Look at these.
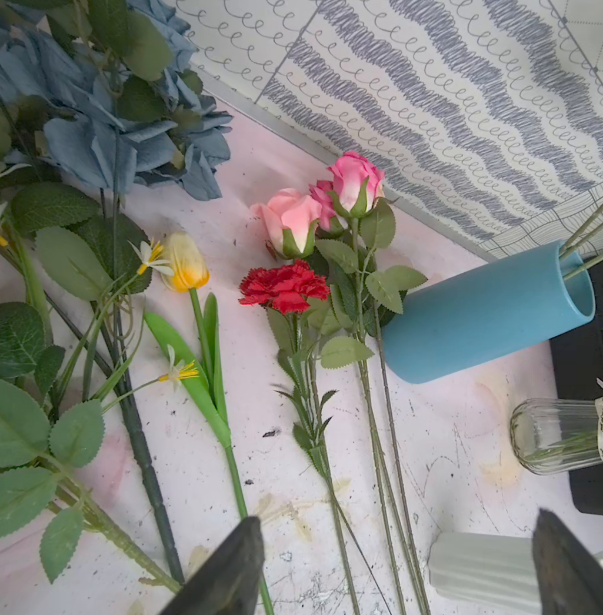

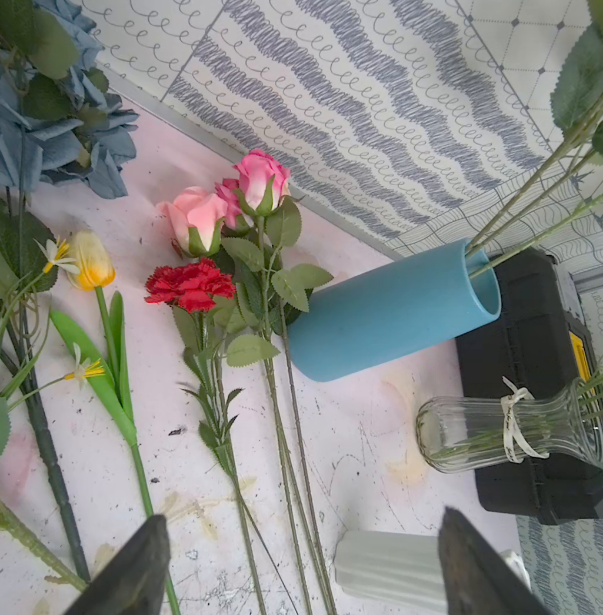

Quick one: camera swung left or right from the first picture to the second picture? right
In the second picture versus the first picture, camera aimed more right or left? right
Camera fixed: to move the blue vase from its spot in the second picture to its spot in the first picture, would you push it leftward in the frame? no
